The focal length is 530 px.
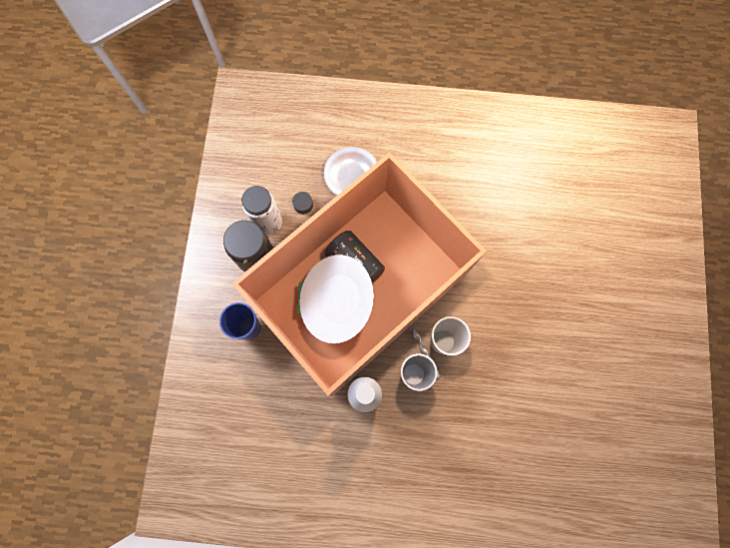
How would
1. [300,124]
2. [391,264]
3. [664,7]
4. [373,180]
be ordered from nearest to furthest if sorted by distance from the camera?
[373,180] → [391,264] → [300,124] → [664,7]

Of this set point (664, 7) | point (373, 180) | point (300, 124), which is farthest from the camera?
point (664, 7)

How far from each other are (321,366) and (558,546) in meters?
0.563

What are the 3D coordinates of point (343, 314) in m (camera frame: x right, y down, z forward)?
(-0.041, 0.079, 1.025)

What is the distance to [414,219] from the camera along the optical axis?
113.4 cm

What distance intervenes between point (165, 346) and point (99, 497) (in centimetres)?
55.9

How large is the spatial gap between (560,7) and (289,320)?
205.0 centimetres

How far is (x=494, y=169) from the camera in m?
1.179

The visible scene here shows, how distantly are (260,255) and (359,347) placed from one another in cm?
27.3

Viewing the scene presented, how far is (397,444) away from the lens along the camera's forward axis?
1.045 metres

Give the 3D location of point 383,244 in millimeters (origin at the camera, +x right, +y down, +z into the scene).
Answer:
(39, -64, 1134)

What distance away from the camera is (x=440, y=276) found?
3.671 ft

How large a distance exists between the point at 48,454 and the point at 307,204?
149.9cm

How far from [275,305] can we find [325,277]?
13.0 cm

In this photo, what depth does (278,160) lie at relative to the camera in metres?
1.178

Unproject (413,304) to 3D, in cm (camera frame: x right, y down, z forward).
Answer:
(10.0, 6.4, 110.5)

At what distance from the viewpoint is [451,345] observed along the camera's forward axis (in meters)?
1.086

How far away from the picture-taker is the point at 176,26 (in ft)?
7.549

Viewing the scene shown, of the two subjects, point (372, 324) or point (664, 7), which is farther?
point (664, 7)

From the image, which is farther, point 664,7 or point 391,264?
point 664,7

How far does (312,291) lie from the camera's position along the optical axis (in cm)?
106.4

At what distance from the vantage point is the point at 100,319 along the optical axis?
2010mm
